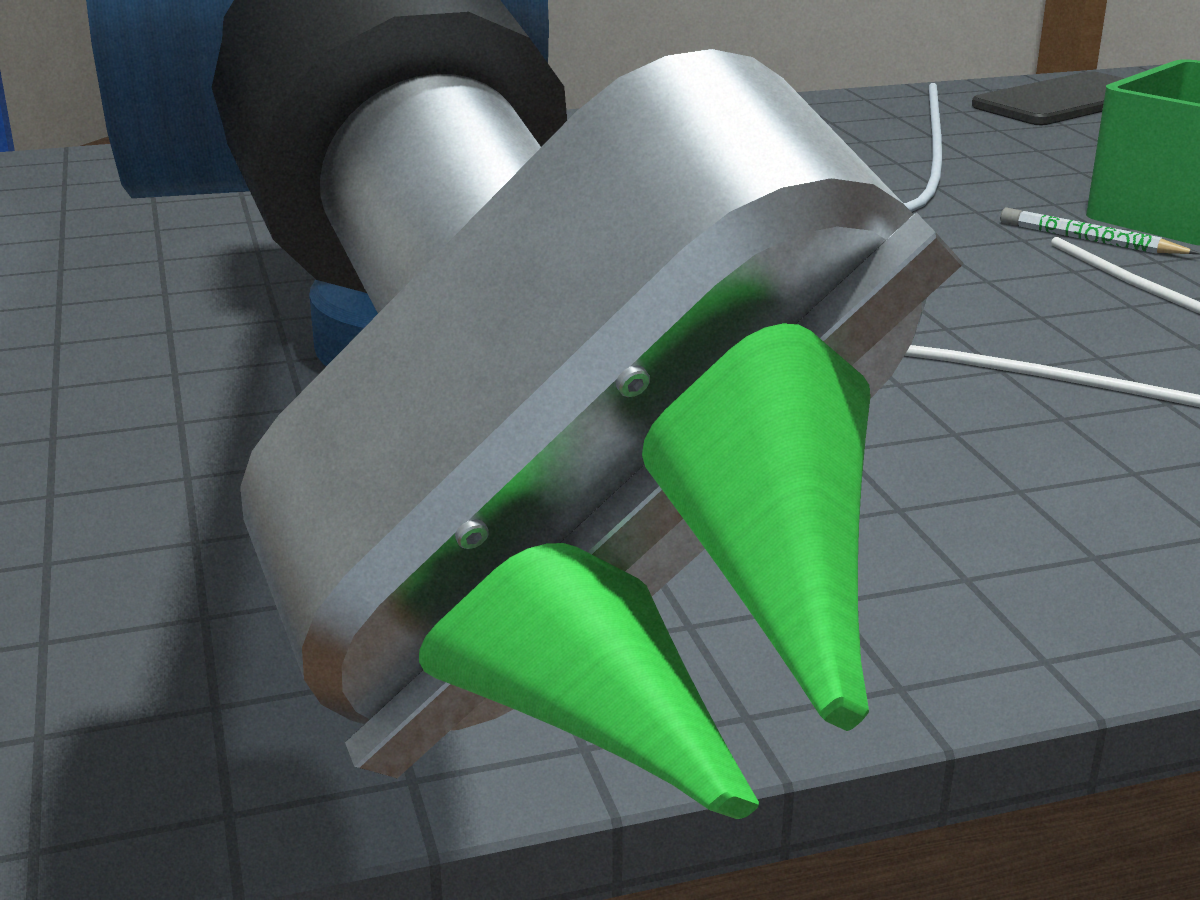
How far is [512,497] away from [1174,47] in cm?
353.1

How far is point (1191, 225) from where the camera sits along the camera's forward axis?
0.86 meters

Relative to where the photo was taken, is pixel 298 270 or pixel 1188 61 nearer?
pixel 298 270

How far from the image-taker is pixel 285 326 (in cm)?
75.0

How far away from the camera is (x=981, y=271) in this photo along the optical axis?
821 millimetres

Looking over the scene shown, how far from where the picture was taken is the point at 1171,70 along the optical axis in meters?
0.92

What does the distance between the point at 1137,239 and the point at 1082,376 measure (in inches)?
7.77

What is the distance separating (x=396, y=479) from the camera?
231 millimetres

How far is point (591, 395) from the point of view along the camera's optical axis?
219mm

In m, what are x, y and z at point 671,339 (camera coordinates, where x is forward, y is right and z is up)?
(0.218, 0.010, 0.016)

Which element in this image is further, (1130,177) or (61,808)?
(1130,177)

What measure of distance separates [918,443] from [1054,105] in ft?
1.84

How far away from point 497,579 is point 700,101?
7.8cm

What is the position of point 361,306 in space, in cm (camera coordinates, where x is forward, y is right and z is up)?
(68.0, -10.7, 6.5)

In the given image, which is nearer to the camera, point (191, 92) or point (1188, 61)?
point (191, 92)

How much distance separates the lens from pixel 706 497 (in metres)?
0.21

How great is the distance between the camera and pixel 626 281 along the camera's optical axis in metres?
0.22

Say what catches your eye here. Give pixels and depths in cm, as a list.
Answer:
- phone (1049, 99): 111.7 cm
